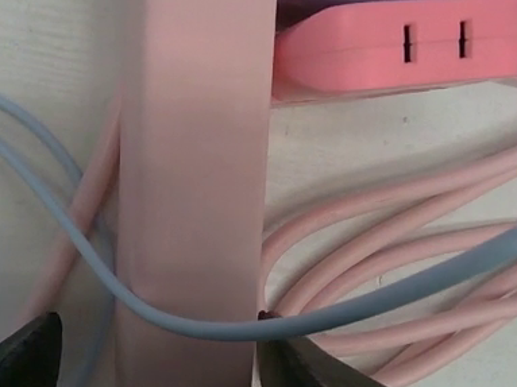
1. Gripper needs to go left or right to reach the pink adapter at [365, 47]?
right
